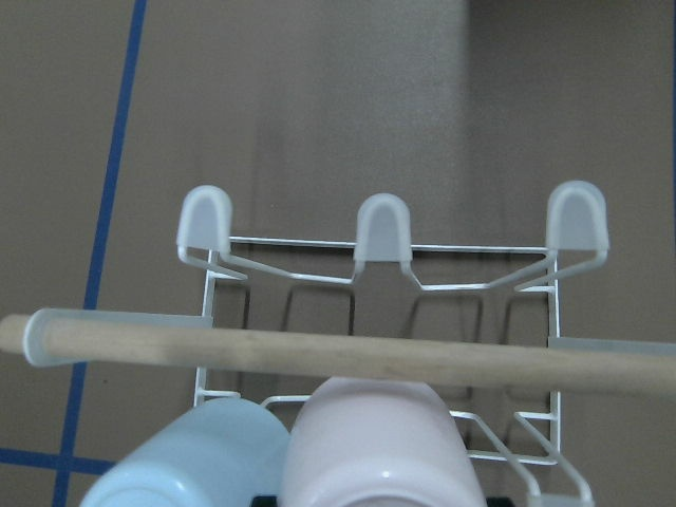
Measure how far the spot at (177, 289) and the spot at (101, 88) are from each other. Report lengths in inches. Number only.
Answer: 6.8
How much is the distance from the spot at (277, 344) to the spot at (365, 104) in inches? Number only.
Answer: 9.6
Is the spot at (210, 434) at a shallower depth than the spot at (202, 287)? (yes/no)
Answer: yes
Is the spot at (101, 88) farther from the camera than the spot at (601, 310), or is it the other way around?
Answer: spot at (101, 88)
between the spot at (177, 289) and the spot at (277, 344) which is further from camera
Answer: spot at (177, 289)
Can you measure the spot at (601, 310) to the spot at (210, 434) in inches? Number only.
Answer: 10.0
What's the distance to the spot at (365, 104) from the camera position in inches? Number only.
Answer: 14.0
